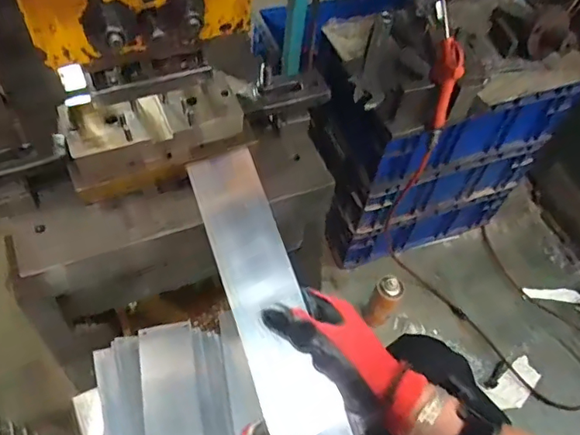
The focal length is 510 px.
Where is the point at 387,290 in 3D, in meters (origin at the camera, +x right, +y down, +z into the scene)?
(0.224, 0.169, 1.159)

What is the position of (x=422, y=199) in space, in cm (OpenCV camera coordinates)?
(31.5, -3.9, 121.1)

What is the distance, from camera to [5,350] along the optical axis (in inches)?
46.24

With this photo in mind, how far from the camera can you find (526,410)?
3.804 ft

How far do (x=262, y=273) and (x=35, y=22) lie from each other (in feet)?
0.836

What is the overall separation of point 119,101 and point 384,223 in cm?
77.8

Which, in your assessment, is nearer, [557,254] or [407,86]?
[407,86]

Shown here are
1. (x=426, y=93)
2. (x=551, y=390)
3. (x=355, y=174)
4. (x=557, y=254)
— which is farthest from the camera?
(x=557, y=254)

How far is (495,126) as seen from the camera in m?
1.098

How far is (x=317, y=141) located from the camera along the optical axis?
1.214 metres

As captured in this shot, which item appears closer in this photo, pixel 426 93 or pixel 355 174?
pixel 426 93

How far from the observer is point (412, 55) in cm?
101.7

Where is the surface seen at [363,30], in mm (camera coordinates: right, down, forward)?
(149, -373, 1061)

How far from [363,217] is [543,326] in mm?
570

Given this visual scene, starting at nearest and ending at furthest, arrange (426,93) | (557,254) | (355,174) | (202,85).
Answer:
(202,85), (426,93), (355,174), (557,254)

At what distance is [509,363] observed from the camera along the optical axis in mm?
1216

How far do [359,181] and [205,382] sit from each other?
673 mm

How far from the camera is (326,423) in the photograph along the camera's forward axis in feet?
1.298

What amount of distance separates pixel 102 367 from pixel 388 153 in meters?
0.669

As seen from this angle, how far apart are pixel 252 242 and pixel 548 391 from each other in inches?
46.08

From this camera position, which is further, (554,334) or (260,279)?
(554,334)

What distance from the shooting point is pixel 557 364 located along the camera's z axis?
1264 millimetres

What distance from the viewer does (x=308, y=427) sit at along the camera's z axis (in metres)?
0.396
